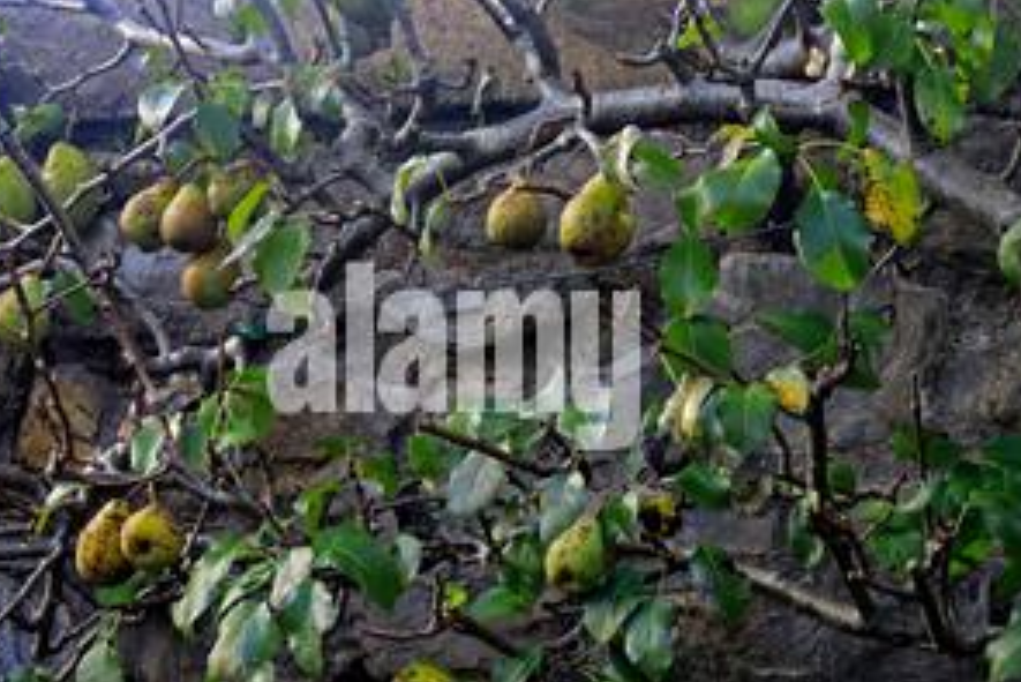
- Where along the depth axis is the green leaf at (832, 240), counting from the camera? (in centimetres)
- Roughly 219.1 centimetres.
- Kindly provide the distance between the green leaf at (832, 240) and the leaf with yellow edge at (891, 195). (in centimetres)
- Roughly 19.1 centimetres.
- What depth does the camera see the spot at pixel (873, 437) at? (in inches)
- Roughly 103.6 inches.
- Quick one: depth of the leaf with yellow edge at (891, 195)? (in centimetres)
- Roughly 236.1 centimetres.
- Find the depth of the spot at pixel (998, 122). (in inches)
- Roughly 106.7 inches.
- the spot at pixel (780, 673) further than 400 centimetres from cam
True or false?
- False.
